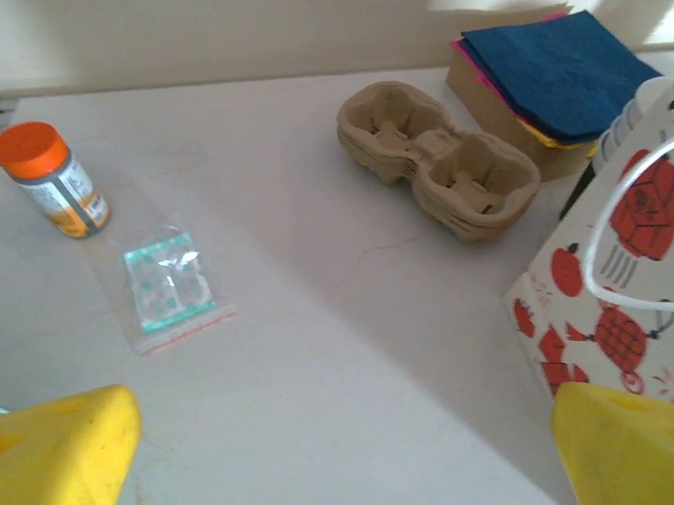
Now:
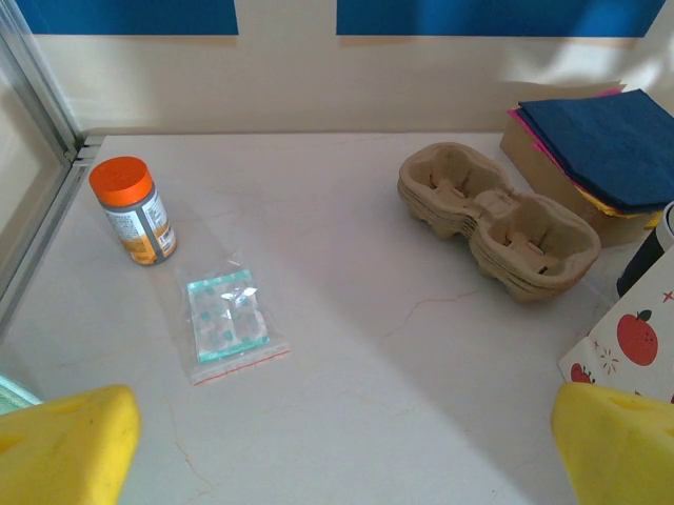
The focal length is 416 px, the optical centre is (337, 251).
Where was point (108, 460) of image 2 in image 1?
on the gripper
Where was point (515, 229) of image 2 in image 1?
[459, 169]
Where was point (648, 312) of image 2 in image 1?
[575, 245]
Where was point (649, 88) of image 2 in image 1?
[595, 9]
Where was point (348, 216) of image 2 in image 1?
[290, 167]
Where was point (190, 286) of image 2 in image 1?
[127, 256]
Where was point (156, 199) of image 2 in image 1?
[75, 167]
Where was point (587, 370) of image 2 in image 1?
[526, 304]
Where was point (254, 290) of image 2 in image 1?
[195, 254]
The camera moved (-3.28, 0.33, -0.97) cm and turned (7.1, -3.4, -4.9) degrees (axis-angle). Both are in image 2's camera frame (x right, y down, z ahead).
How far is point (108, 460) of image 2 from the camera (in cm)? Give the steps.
In image 1: it moves with the camera, so can't triangulate
Estimated depth ≈ 8.4 cm
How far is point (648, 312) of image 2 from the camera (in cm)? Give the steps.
In image 1: (575, 245)
Lens distortion: small
With the camera's turn undone = (575, 245) rotated by (-7.1, 3.4, 4.9) degrees = (609, 320)
Shift in x = 609 − 648 = -39 px
Pixels from centre = 609 − 337 = 272 px
Depth = (focal length × move right − pixels from centre × move ahead) / shift = (416 × (-3.28) − 272 × (-0.97)) / (-39) = (-1364.48 − (-263.84)) / (-39) = -1100.64 / (-39) = 28.2 cm
